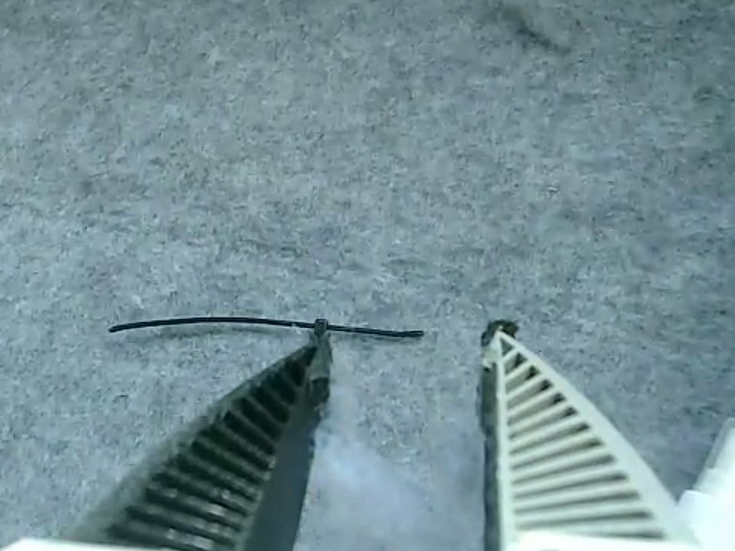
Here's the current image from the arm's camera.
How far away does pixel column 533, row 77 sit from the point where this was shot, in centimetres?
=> 25.1 cm
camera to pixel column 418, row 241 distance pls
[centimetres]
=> 23.6 cm
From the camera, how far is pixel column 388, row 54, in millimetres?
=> 265 mm
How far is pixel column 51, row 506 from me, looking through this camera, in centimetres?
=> 22.5 cm
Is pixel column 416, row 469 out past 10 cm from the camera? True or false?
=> True
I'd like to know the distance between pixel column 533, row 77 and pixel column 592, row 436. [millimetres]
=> 182 mm
